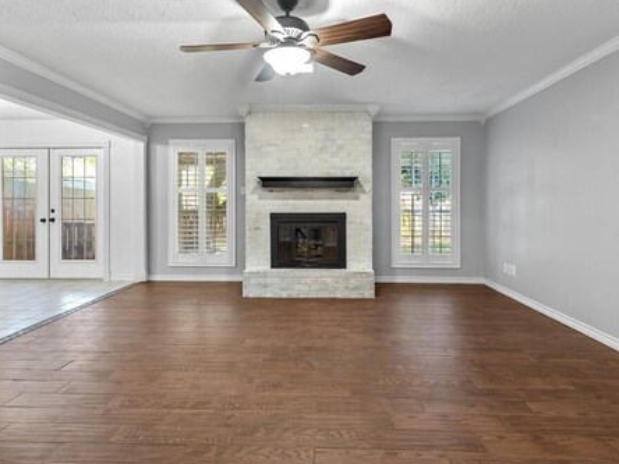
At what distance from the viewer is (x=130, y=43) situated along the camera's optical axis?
345cm

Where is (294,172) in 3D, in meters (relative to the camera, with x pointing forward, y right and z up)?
(5.71, -0.20, 0.83)

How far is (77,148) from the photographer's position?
21.9 feet

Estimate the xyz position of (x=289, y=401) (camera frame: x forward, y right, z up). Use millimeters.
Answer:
(2529, -123, -1018)

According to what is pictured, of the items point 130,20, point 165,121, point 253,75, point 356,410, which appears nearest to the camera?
point 356,410

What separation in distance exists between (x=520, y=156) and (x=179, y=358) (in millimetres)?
4496

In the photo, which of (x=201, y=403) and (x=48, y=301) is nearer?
(x=201, y=403)

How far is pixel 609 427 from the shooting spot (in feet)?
7.38

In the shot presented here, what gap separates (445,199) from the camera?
21.1 ft

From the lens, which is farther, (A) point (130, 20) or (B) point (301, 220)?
(B) point (301, 220)

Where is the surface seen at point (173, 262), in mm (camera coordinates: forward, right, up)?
(6615, -2158, -480)

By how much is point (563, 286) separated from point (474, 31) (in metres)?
2.67

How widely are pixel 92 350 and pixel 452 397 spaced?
2.78 meters

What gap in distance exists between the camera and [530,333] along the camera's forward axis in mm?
3898

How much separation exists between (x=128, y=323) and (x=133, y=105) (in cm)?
306

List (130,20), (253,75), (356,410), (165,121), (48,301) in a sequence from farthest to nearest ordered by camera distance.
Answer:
(165,121)
(48,301)
(253,75)
(130,20)
(356,410)

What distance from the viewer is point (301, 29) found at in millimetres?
2650

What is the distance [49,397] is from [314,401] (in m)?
1.63

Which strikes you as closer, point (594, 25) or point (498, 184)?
point (594, 25)

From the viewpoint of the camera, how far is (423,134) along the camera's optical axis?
638cm

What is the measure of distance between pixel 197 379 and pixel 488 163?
517 cm

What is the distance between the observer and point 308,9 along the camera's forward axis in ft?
9.26

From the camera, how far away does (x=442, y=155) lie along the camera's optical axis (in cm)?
640
